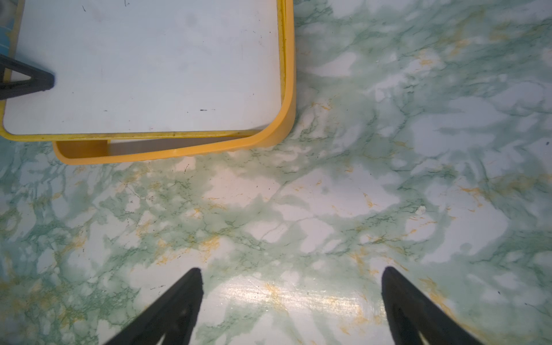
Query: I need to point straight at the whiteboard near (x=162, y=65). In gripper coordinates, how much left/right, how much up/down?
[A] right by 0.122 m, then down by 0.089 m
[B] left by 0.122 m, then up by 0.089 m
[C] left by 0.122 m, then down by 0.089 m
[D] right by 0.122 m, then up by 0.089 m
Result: B
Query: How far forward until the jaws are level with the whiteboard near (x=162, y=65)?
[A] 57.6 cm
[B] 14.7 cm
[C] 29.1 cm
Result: B
